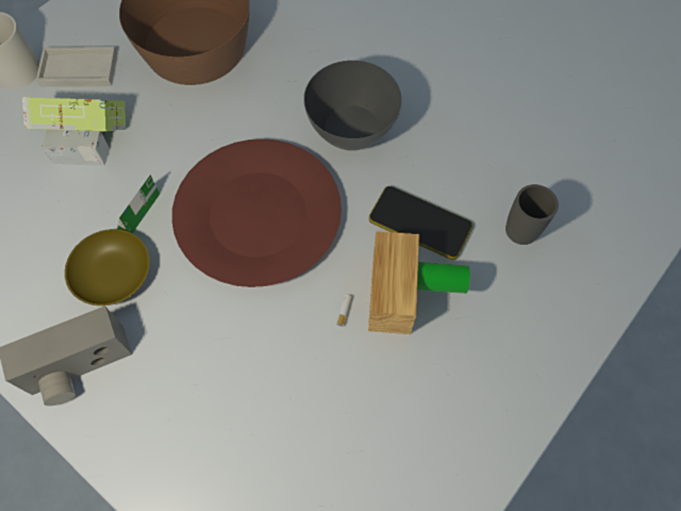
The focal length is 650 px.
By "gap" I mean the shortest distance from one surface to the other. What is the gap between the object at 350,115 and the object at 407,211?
6.5 cm
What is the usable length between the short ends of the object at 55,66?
11.0 cm
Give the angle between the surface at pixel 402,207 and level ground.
0 degrees
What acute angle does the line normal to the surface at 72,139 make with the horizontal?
90 degrees
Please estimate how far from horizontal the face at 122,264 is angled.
0 degrees
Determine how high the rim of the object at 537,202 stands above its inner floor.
7.7 cm
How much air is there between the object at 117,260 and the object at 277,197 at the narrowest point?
4.2 cm
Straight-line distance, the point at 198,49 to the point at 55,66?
23.6 cm
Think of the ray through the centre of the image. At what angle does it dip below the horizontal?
65 degrees
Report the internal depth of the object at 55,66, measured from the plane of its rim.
1.3 cm
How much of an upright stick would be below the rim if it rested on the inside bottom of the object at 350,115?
7.1 cm
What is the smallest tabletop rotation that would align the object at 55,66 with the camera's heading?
89 degrees
